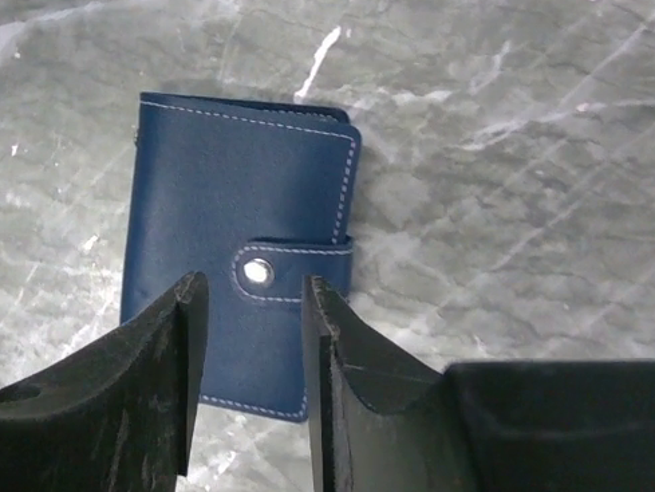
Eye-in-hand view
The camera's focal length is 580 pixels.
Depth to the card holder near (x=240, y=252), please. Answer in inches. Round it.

About 8 inches

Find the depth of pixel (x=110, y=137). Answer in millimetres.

About 210 millimetres

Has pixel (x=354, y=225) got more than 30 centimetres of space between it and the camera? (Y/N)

N

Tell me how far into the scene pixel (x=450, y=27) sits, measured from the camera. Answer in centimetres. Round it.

About 19 centimetres

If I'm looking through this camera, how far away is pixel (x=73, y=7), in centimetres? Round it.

About 20 centimetres

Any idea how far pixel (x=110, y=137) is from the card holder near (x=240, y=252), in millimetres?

About 68 millimetres

